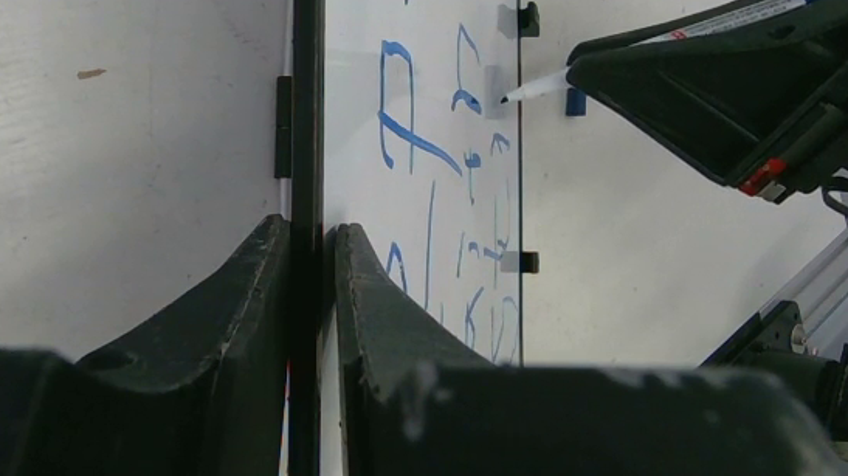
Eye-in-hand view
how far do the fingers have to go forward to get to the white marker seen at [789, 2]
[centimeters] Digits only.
13.5
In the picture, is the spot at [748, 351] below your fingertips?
yes
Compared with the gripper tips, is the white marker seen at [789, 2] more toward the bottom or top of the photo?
top
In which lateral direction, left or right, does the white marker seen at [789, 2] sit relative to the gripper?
right
